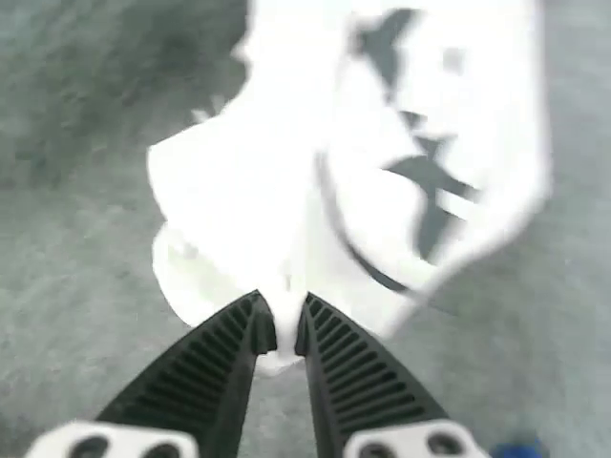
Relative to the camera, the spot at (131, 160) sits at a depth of 208 mm.
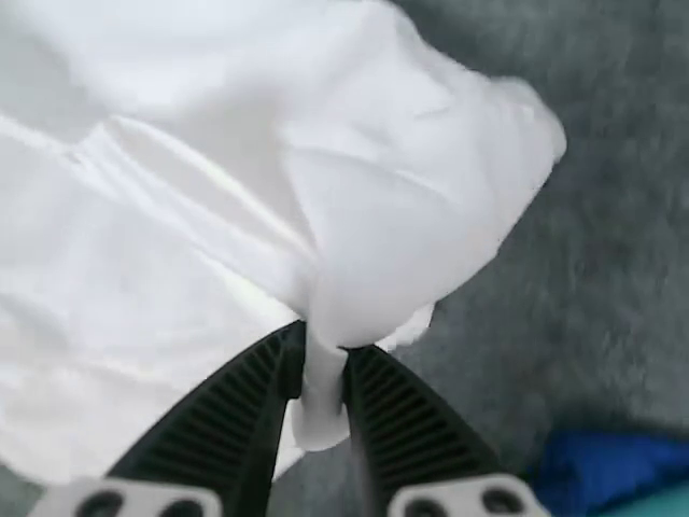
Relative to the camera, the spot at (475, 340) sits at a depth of 216 mm.
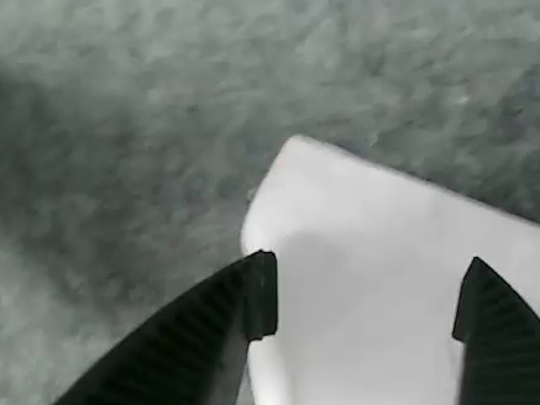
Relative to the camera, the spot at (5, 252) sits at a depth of 150 mm.
